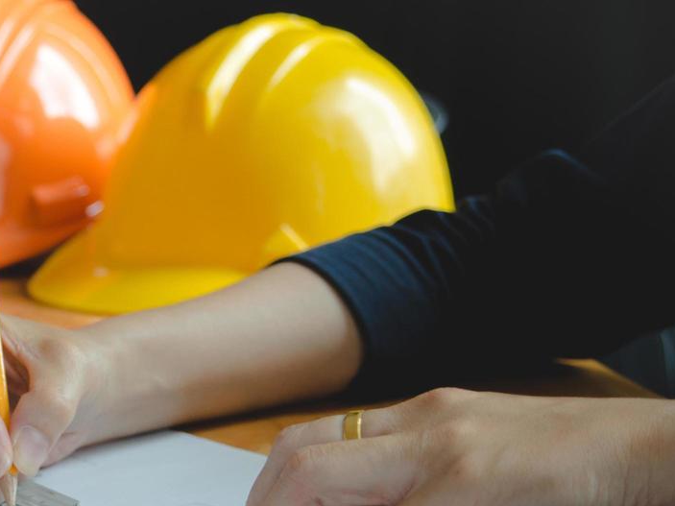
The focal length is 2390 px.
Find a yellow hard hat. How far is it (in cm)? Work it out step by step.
Pixel: (249, 167)
Edges: (29, 285), (405, 82)
Apparent size = √((405 − 29)² + (285 − 82)²) = 427 px
Physical size ≈ 22.2 cm
Distance = focal length × physical size ÷ apparent size = 2390 × 22.2 ÷ 427 = 124.3 cm
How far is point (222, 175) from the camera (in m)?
1.234
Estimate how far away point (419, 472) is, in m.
0.805
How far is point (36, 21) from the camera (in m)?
1.355
